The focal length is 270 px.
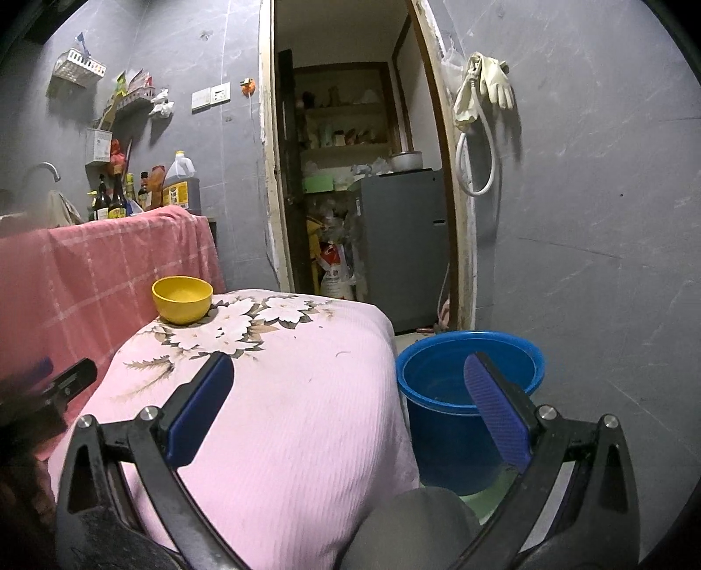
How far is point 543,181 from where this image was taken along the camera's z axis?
0.607 meters

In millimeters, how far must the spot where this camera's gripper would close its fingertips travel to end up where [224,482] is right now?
169

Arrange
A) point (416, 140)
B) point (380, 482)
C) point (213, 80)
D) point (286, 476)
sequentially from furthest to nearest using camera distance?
point (416, 140)
point (213, 80)
point (380, 482)
point (286, 476)

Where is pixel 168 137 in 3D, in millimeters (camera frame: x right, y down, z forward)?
(-721, -579, 814)

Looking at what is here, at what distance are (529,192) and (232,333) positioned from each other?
0.916 meters

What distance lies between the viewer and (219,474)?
0.165 meters

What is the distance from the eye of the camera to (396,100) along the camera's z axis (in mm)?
1874

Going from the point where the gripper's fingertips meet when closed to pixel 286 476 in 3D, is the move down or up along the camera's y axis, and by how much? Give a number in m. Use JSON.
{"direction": "down", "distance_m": 0.127}

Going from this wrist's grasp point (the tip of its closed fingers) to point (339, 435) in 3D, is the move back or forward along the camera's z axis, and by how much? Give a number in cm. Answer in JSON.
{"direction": "forward", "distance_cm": 10.2}

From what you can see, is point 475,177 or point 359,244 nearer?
point 475,177

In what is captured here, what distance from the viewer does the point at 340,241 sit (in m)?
1.943

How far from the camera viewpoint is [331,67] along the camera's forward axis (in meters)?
1.845

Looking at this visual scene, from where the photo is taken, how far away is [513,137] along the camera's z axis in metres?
0.686

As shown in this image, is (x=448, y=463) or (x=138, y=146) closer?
(x=448, y=463)

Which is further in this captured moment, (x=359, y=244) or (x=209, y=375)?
(x=359, y=244)

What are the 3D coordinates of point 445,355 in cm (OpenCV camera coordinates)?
(21.7, 16.6, 53.6)

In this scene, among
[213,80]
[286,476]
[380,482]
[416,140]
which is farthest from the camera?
[416,140]

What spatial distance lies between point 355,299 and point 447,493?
5.860 feet

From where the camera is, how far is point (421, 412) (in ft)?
1.168

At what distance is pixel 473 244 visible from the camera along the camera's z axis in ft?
3.168

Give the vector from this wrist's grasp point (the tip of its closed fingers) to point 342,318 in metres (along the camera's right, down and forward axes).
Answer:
(-0.006, 0.037, 0.360)

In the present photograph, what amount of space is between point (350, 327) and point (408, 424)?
0.201 m

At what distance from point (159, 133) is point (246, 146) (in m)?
0.437

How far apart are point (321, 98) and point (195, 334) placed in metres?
2.262

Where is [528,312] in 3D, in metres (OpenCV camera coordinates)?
(0.633, 0.117, 0.770)

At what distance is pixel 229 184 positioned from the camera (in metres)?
0.882

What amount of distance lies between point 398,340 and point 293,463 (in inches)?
49.80
